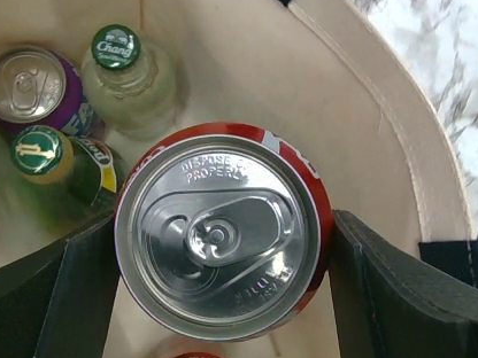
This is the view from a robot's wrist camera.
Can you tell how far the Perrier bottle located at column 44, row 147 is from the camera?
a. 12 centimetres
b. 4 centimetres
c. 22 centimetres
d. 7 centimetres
c
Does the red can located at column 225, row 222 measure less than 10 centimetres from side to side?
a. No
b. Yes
b
